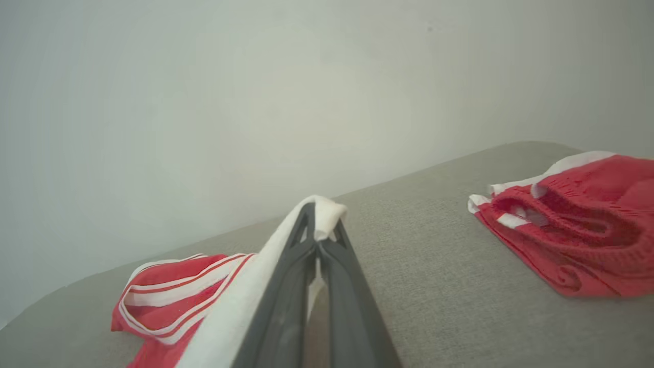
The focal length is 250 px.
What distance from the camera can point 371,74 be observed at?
1.642 ft

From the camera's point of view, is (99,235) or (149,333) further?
(99,235)

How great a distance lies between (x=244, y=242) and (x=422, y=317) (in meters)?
0.281

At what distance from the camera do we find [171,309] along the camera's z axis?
0.747 feet

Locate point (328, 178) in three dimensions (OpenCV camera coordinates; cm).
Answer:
(0.2, -5.7, 58.6)

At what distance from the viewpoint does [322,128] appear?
0.540m

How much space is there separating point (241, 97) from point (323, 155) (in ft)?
0.678

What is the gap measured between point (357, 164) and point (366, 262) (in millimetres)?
352

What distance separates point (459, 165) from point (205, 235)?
599mm

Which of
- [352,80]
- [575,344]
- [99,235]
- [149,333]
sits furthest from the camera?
[99,235]

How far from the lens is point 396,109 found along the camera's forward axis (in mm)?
528

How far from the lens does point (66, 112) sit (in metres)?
0.515

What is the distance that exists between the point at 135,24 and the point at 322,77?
371 millimetres

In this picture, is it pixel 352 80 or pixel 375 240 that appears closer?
pixel 375 240

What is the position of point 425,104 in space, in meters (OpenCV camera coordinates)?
(0.206, -0.208, 0.524)

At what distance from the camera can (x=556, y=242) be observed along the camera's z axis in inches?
7.40

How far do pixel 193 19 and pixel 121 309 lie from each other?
0.504 metres

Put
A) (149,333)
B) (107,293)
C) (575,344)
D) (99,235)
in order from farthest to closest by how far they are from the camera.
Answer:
(99,235) > (107,293) > (149,333) > (575,344)

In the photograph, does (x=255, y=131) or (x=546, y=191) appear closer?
(x=546, y=191)

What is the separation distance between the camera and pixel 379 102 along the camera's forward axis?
20.54 inches

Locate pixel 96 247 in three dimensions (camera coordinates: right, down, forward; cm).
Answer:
(-62.5, 12.3, 64.9)

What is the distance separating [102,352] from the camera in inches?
10.20

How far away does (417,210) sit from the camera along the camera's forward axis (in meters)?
0.310
